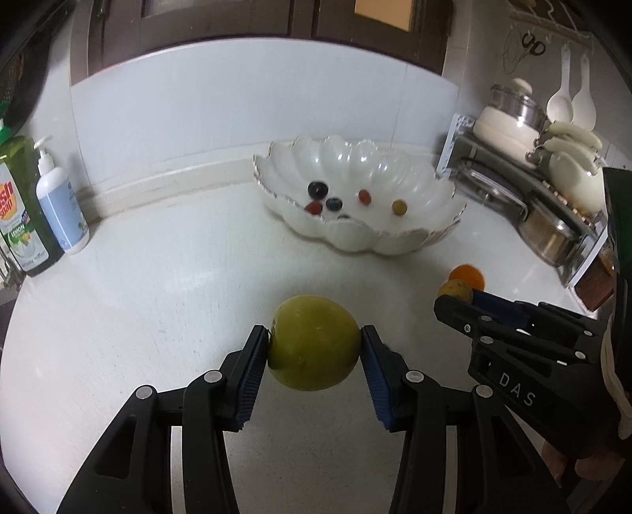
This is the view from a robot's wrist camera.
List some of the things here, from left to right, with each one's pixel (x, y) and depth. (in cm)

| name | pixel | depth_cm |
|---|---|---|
| dark grape | [316, 190] | 32.6 |
| dark grape | [333, 204] | 31.4 |
| white scalloped bowl | [395, 203] | 32.6 |
| small brown fruit | [399, 207] | 32.4 |
| small brown fruit | [459, 289] | 14.7 |

